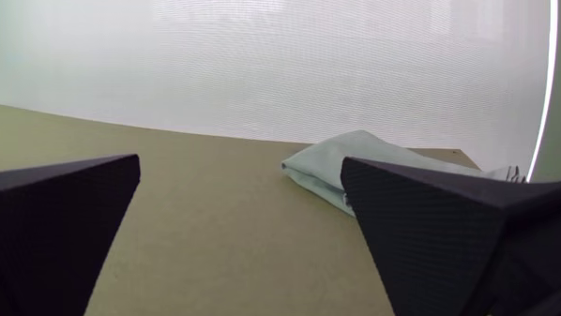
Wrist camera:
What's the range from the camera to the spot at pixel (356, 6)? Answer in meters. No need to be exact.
Close to 0.51 m.
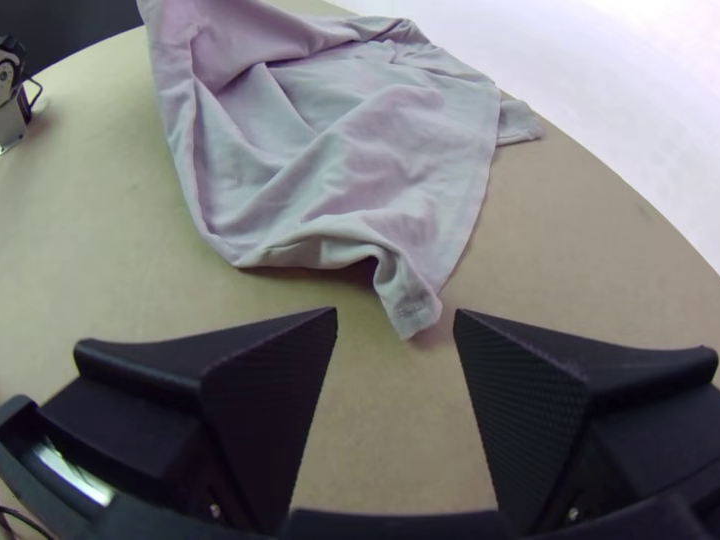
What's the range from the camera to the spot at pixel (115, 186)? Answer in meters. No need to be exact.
Close to 0.25 m.
